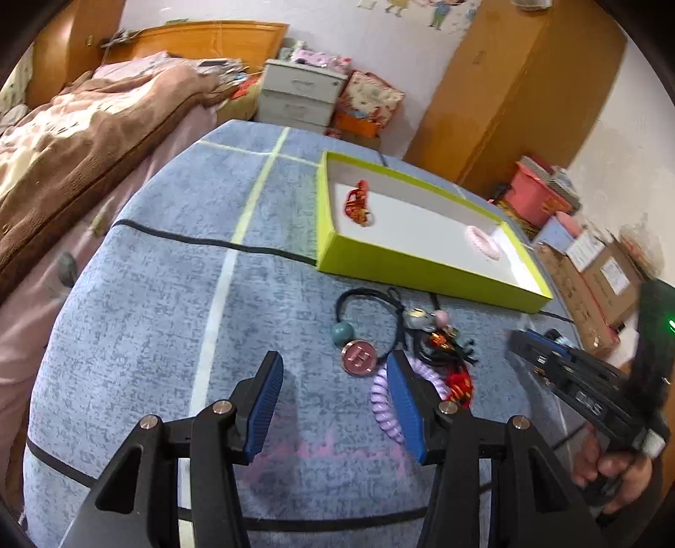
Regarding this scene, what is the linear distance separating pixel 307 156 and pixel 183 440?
316 mm

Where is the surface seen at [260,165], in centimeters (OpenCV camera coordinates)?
(-7.8, -13.2, 24.5)

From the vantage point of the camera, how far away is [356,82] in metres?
1.168

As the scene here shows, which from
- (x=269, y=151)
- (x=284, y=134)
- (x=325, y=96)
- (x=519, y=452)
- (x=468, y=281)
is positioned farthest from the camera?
(x=325, y=96)

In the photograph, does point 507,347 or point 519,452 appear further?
point 507,347

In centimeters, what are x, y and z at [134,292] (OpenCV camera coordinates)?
(-11.4, 0.1, 11.6)

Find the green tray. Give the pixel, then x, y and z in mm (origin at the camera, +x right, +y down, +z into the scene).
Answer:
(422, 274), at (64, -11, 180)

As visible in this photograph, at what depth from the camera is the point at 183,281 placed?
134 millimetres

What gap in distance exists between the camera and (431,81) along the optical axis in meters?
1.206

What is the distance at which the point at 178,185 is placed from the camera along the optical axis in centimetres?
18.6

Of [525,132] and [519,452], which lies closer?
[519,452]

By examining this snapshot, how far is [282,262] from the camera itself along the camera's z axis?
0.169 m

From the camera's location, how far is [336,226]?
0.699 feet

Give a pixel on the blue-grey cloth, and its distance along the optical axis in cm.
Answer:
[168,295], 12.5 cm

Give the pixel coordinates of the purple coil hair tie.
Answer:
[382,404]

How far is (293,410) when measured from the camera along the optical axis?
0.116m

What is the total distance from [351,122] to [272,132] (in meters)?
1.269

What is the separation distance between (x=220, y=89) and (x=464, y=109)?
3.789ft

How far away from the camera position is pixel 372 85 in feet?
3.872

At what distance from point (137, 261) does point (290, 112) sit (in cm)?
128.3
